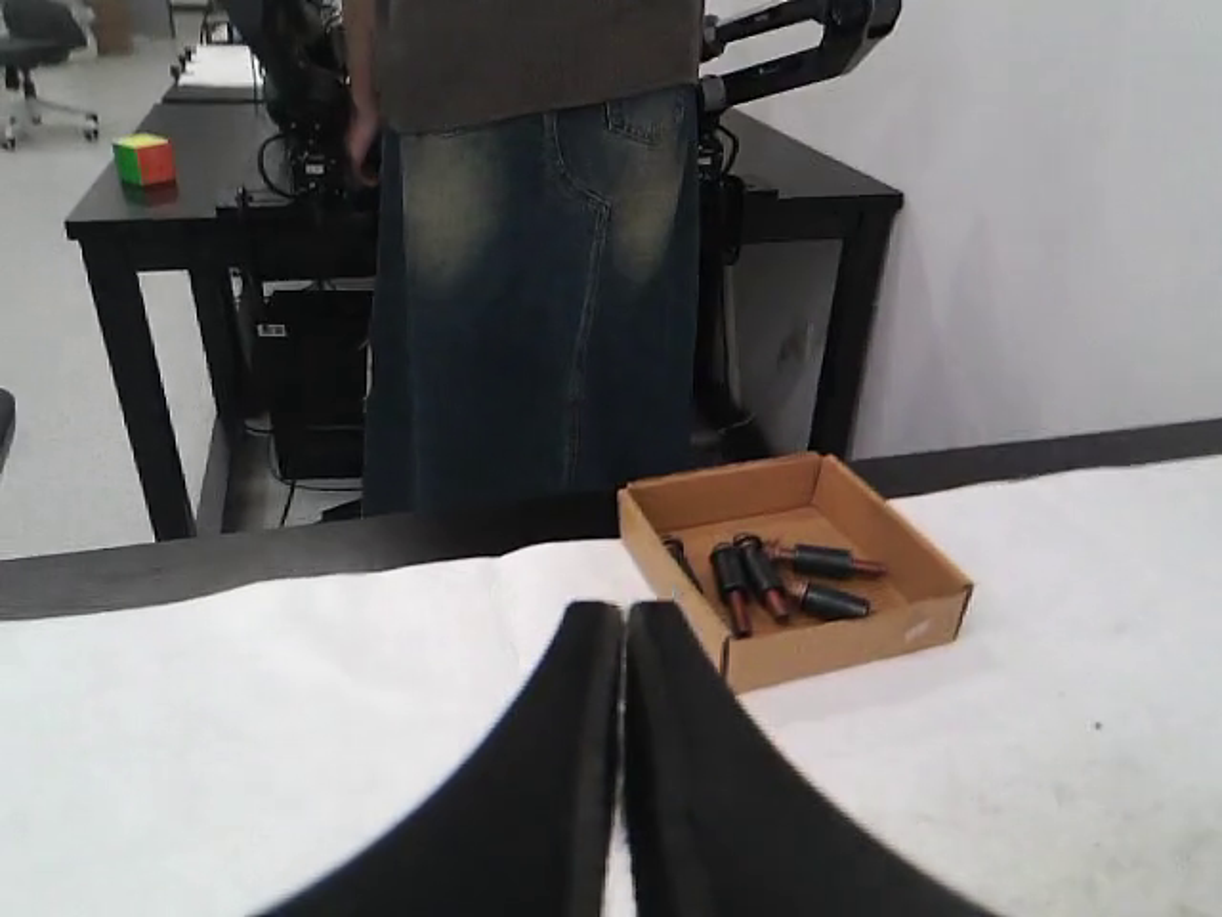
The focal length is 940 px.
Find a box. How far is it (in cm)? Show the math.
Location: (923, 625)
Edges: (658, 595), (918, 531)
Size in the image = √((918 - 658)² + (595 - 531)²) = 268 px
True size ≈ 16.1 cm
Distance from the camera = focal length · true size / size in the image = 940 · 16.1 / 268 = 56.5 cm
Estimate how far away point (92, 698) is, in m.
0.478
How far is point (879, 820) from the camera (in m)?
0.428
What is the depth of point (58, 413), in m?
2.168
